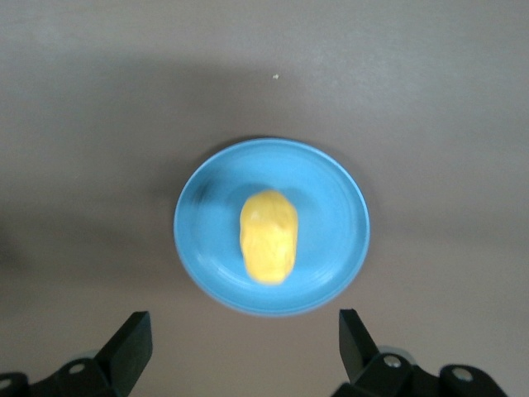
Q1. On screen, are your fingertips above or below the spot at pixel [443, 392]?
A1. The fingertips appear above the spot at pixel [443, 392] in the image.

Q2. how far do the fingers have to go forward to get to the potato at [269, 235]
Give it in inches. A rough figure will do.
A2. Roughly 5 in ahead of the tips.

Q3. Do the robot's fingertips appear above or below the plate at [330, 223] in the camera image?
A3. In the camera image, the robot's fingertips are below the plate at [330, 223].

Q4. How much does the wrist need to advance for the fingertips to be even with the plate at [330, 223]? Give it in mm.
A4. I'd say 170 mm.

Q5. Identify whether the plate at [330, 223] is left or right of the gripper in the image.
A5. Right!

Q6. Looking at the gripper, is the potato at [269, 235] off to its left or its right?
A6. Right, as far as I can tell.

